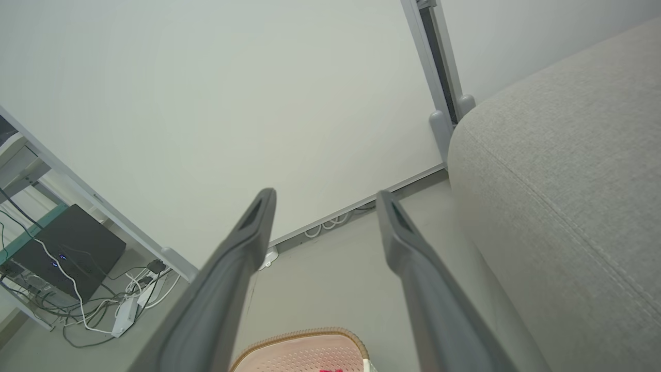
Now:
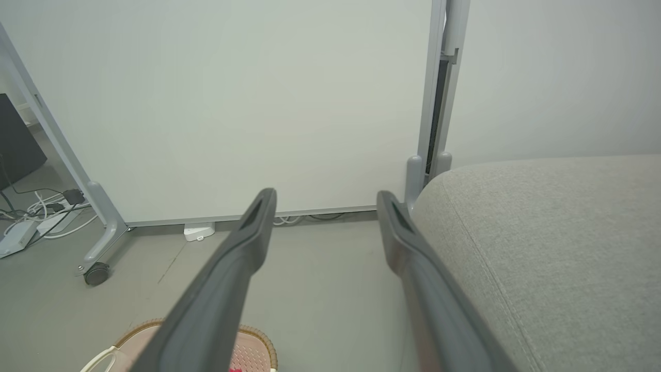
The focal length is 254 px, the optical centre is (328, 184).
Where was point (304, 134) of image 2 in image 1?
[319, 136]
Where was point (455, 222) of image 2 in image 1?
[488, 161]
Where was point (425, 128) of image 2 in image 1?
[432, 81]
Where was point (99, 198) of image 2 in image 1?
[175, 259]
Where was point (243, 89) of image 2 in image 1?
[250, 119]
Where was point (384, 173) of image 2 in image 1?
[412, 141]
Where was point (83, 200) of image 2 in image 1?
[165, 267]
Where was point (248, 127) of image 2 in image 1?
[268, 151]
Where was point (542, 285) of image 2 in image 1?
[598, 189]
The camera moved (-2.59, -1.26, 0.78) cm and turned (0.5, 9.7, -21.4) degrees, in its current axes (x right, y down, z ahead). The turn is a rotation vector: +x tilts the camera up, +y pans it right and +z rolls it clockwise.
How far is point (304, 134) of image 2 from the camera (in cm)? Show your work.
Match in image 1: (319, 136)
Lens distortion: small
Corrected for the turn = (319, 136) rotated by (-0.5, -9.7, 21.4) degrees = (295, 130)
Parallax in x = 295 - 304 = -9 px, too small to triangulate
Estimated depth: about 65.1 cm
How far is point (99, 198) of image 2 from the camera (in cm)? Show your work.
Match in image 1: (175, 259)
Lens distortion: too large to triangulate
Estimated depth: about 74.7 cm
